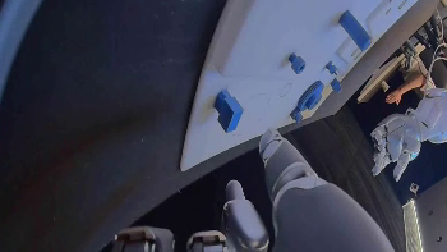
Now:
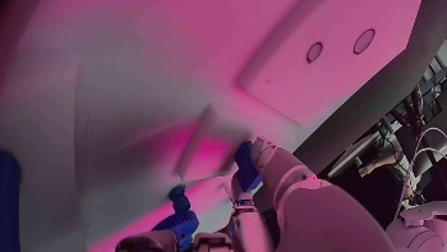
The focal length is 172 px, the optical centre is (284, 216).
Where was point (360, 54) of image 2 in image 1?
[400, 8]
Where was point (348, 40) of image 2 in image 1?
[397, 6]
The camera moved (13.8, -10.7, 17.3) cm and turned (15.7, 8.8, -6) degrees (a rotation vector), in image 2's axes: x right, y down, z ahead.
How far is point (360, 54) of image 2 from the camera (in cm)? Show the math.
In image 1: (400, 8)
Lens distortion: too large to triangulate
Depth: about 11.0 cm
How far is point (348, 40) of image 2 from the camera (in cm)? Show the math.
In image 1: (397, 6)
Lens distortion: too large to triangulate
Depth: about 8.8 cm
